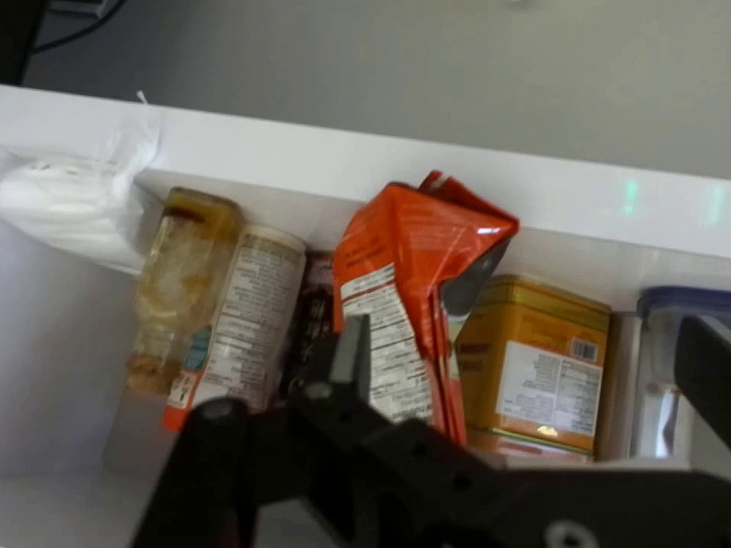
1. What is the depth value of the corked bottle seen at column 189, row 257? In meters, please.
Roughly 0.329 meters.
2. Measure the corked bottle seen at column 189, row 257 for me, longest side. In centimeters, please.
Around 11.9 centimeters, longest side.
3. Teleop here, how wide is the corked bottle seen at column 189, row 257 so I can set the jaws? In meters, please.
Looks like 0.046 meters.
